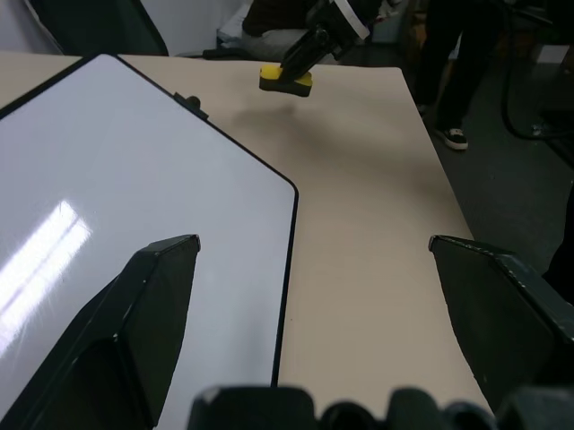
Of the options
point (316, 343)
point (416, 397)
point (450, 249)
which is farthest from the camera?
point (316, 343)

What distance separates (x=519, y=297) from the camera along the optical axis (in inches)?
2.63

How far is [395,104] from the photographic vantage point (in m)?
0.51

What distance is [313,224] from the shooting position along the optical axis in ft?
1.07

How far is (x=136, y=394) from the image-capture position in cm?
6.5

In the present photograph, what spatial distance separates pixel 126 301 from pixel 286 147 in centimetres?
37.5

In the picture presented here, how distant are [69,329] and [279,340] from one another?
191mm

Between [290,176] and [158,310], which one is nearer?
[158,310]

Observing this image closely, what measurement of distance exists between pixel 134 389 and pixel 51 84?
0.788ft

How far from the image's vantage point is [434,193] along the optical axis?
36.3cm

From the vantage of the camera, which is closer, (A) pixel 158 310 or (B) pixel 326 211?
(A) pixel 158 310

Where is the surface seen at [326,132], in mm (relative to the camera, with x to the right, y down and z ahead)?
(50, -108, 449)

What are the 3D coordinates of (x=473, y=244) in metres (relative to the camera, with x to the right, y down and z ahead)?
(0.046, 0.007, 0.087)

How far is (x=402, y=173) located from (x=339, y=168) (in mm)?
69

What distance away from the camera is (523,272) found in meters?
0.07

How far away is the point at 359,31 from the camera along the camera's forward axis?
1.258ft

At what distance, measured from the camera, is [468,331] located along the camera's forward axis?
8.2 centimetres
